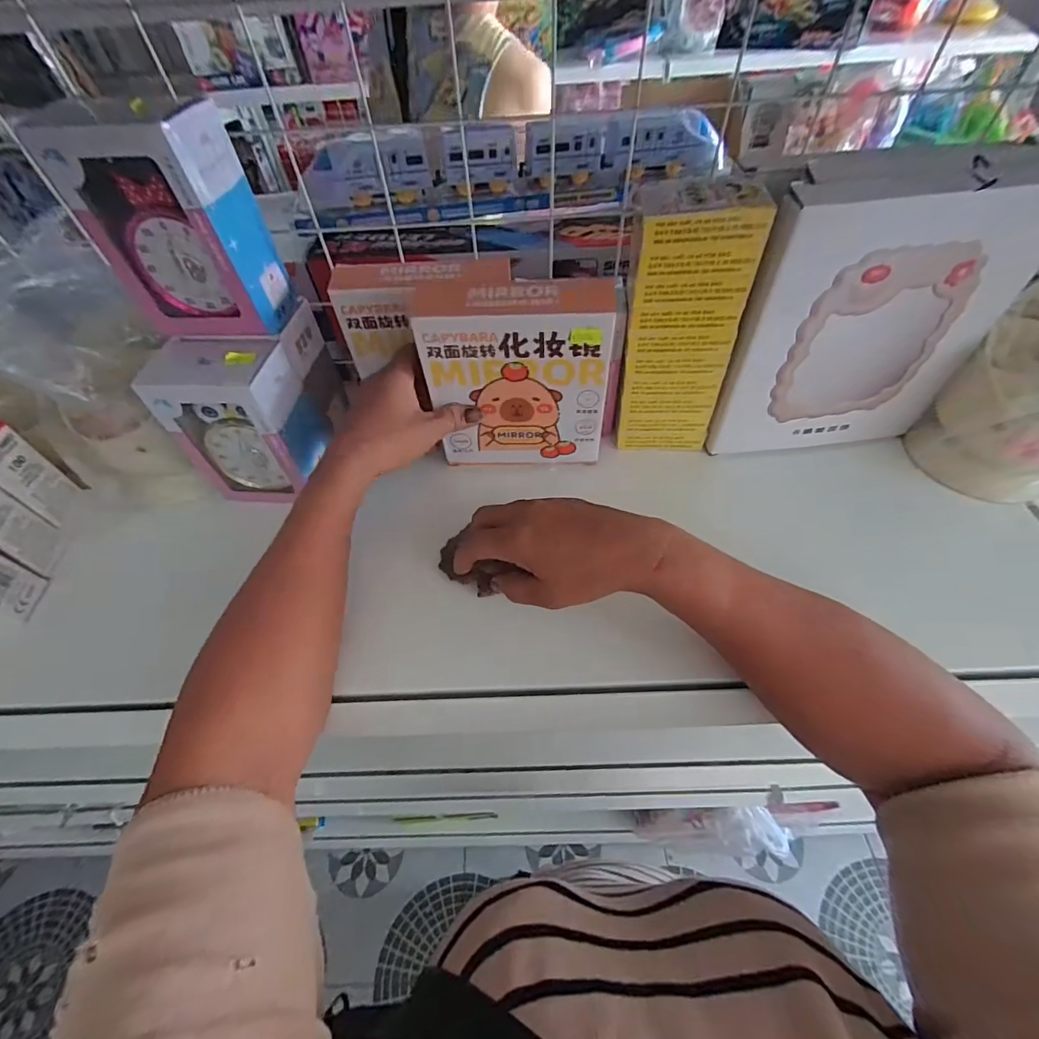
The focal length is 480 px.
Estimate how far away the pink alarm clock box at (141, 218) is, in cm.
32.3
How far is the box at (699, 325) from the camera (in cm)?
37.6
